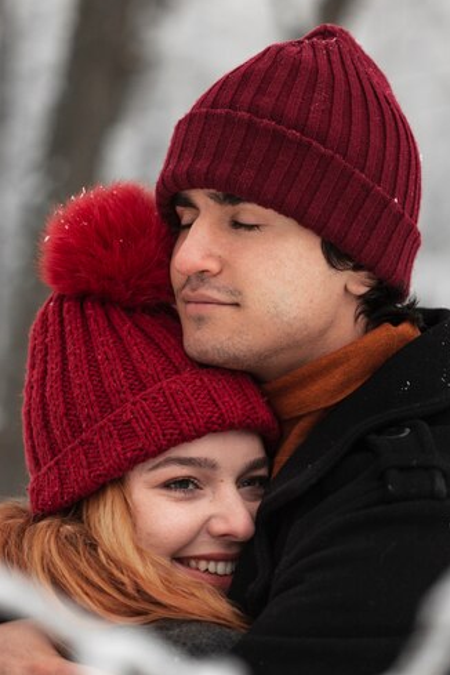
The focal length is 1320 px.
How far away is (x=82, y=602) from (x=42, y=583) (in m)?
0.08

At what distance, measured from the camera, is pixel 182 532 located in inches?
87.2

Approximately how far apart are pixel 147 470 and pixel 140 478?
0.02 meters

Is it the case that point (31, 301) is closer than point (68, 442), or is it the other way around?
point (68, 442)

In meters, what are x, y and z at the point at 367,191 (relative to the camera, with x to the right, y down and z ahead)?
(0.24, -0.25, 2.22)

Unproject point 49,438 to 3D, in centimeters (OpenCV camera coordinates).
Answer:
(-30, 17, 227)

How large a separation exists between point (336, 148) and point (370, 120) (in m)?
0.09

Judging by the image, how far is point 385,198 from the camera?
224 cm

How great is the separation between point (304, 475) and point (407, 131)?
667 millimetres

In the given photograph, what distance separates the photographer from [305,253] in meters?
2.20

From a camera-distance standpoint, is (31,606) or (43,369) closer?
(31,606)

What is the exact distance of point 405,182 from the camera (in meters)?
2.30

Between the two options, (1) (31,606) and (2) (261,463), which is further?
(2) (261,463)

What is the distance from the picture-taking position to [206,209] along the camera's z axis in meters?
2.25

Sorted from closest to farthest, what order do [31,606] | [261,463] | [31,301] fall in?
1. [31,606]
2. [261,463]
3. [31,301]

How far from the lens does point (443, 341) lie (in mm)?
2166

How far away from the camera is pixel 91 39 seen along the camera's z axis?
4.88m

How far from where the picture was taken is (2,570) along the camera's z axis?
7.32 ft

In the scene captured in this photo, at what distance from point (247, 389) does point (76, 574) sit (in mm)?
418

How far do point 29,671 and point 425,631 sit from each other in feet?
2.19

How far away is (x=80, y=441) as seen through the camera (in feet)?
7.26

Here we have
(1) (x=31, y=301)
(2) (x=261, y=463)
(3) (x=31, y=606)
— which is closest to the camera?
(3) (x=31, y=606)

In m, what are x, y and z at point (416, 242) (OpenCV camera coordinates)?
(0.34, -0.17, 2.37)
